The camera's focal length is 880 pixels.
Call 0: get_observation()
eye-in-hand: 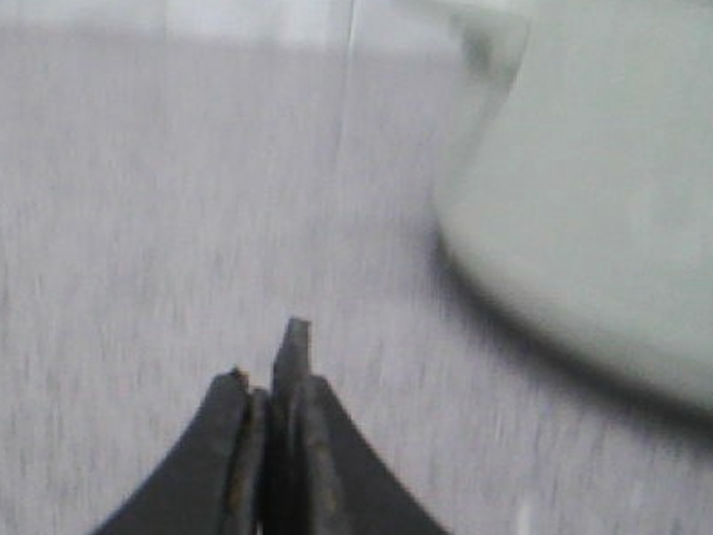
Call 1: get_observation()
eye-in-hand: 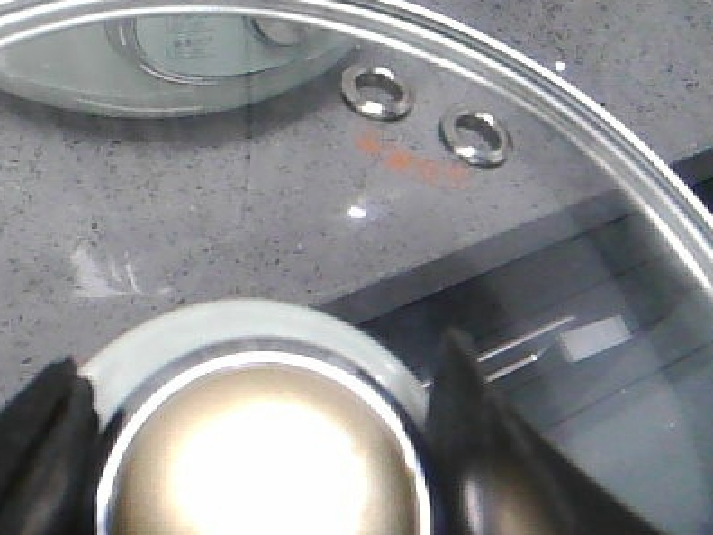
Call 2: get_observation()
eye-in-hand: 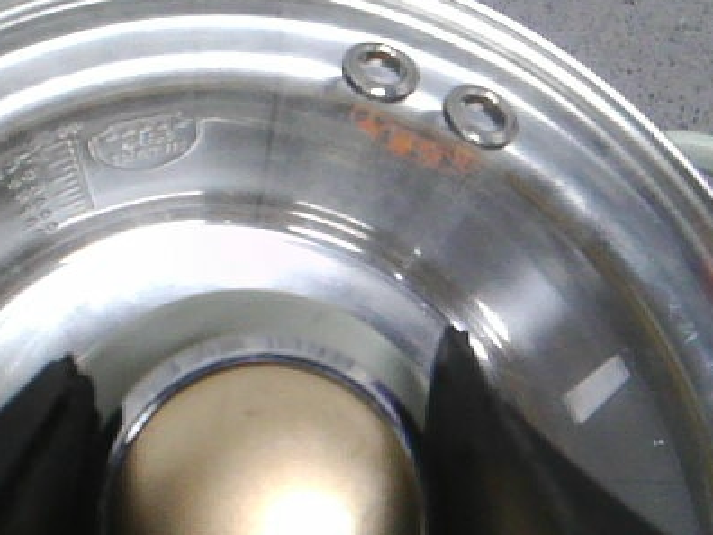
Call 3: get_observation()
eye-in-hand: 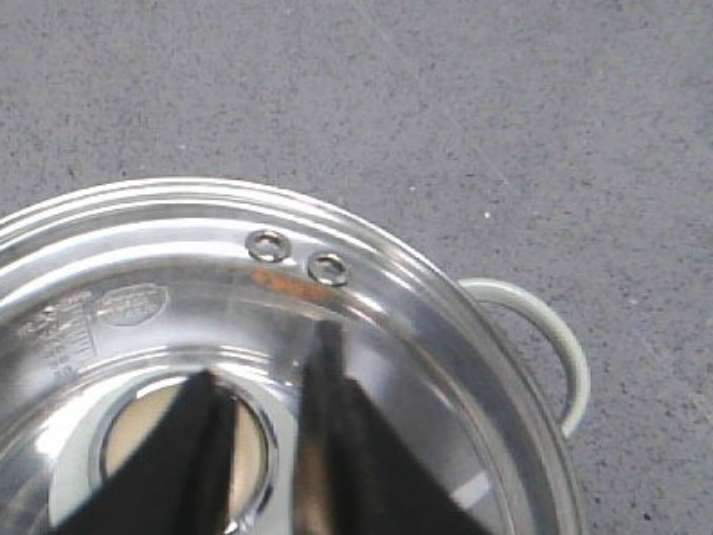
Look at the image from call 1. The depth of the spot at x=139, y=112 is 0.333 m.
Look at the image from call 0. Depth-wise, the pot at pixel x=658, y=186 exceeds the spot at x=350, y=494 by 0.183 m.
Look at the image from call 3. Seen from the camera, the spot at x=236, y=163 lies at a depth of 0.507 m.
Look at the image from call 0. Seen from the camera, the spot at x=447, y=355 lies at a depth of 0.329 m.
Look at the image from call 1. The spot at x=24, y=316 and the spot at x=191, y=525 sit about 0.227 m from each other.
